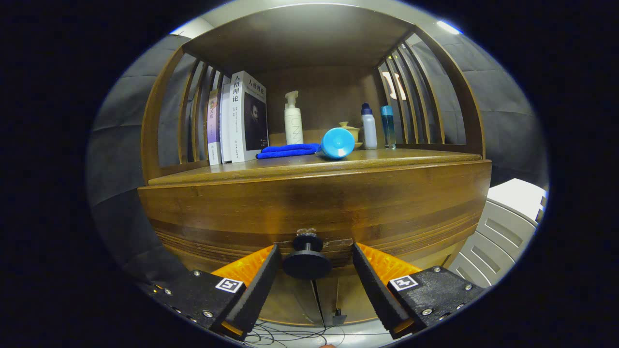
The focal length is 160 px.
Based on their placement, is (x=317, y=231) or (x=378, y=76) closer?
(x=317, y=231)

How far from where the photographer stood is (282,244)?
141mm

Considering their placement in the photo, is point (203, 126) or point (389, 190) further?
point (203, 126)

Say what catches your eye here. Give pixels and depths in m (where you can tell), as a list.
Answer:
- white pump bottle [293,120]: 0.416 m
- round black knob [307,263]
- folded blue cloth [288,151]: 0.376 m
- light-blue cup [337,143]
- countertop [411,157]

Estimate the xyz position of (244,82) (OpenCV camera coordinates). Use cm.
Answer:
(-18.1, -29.7, 31.1)

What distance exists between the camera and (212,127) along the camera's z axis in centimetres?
32.6

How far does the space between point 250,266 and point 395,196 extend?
139 millimetres

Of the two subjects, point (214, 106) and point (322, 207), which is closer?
point (322, 207)

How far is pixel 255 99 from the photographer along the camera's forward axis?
382 mm

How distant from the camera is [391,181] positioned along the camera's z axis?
12.5 centimetres

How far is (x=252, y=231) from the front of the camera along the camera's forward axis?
139 millimetres

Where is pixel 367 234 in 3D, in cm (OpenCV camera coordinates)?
(5.2, 6.0, 13.9)

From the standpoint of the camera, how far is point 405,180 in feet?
0.411

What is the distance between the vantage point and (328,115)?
0.507 m

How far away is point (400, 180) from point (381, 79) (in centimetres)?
49.0

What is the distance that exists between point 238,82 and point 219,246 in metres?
0.418

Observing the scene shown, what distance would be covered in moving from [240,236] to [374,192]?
138 mm

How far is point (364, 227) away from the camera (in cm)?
13.7
